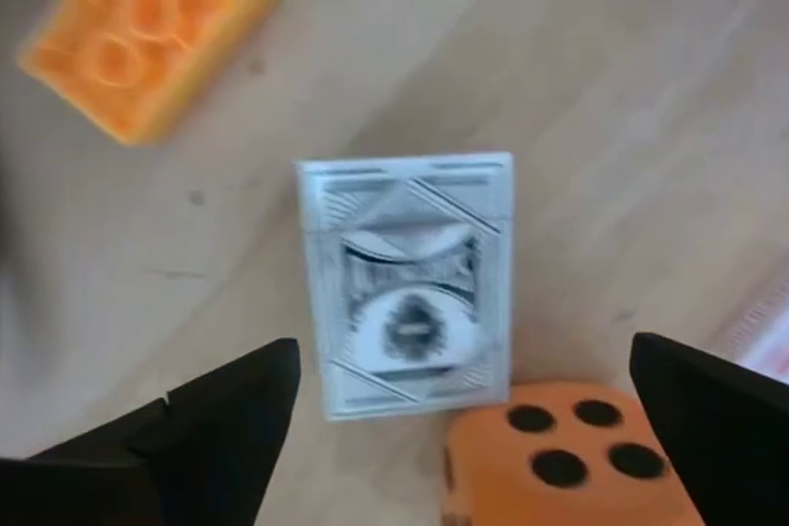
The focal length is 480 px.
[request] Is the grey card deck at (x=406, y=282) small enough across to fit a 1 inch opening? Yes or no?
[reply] No.
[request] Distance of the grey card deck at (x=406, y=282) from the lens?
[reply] 15.2 centimetres.
